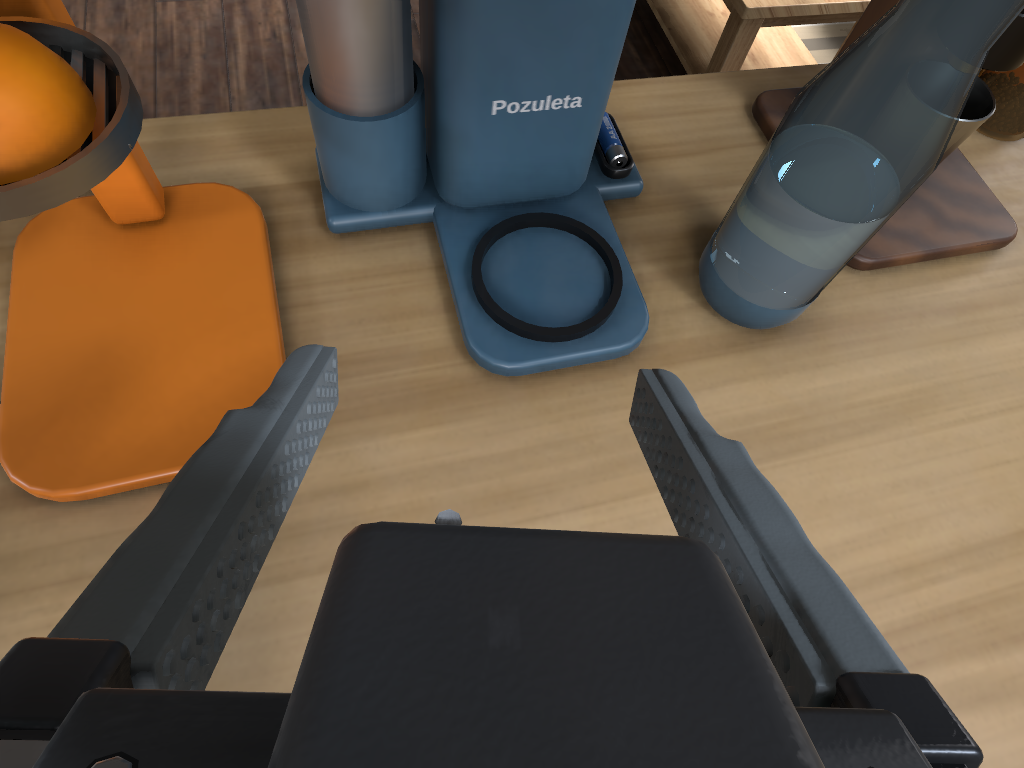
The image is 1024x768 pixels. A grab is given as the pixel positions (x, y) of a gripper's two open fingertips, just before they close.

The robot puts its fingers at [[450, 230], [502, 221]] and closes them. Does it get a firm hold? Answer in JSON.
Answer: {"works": false, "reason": "finger_hits_object"}

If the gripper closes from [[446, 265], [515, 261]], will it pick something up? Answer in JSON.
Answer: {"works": true}

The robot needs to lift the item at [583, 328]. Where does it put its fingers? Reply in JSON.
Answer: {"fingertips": [[591, 287], [634, 298]]}

